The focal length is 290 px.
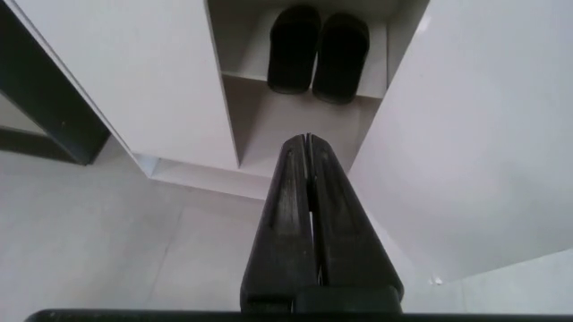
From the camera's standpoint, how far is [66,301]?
63.9 centimetres

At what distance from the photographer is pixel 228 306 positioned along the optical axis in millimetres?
628

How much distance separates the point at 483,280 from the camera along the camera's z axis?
2.082ft

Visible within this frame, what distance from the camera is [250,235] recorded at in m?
0.697

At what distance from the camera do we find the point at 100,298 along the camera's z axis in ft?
2.116
